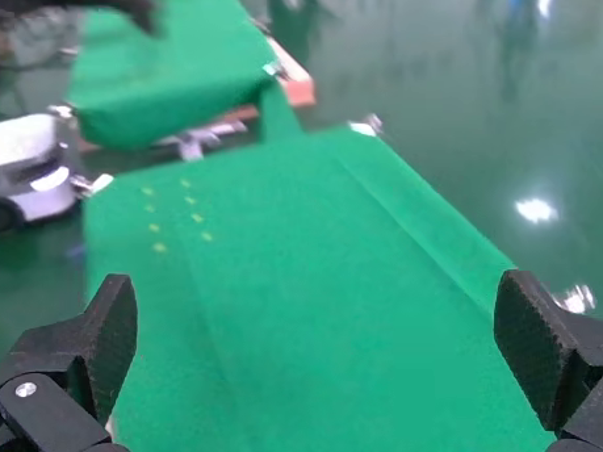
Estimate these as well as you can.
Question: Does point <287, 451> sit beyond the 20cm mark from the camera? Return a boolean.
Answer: true

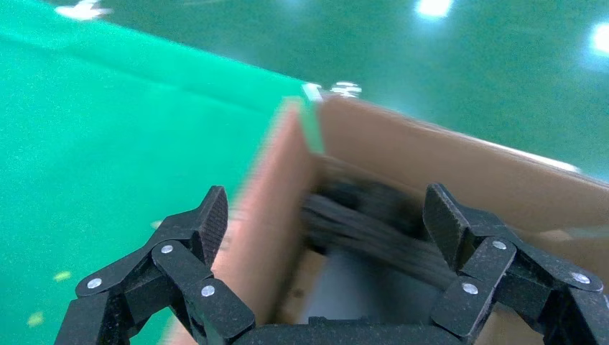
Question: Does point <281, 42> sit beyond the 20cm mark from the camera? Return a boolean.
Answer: true

